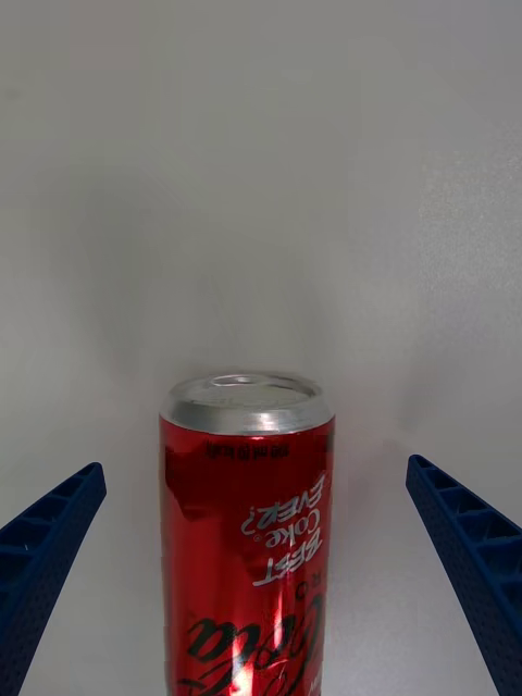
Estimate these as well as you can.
Estimate how far from the lens the surface at x=141, y=402 is. (in m)
Answer:
0.163m
Using depth, how far is the surface at x=360, y=581 from the surface at x=191, y=357, in m?
Answer:
0.106m
Is the camera closer to the surface at x=360, y=581 than to the surface at x=296, y=587? (yes/no)
Answer:
no
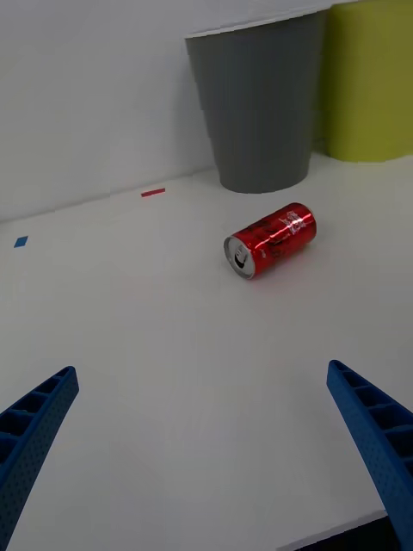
Estimate how far from the lens the surface at x=176, y=14 is. (in m)
Answer:
0.530m
Using depth, how far is the surface at x=188, y=516 from the surface at x=240, y=186, in m?
Answer:
0.467m
Is the camera closer to the surface at x=218, y=471 than to the surface at x=370, y=142? (yes/no)
Answer:
yes
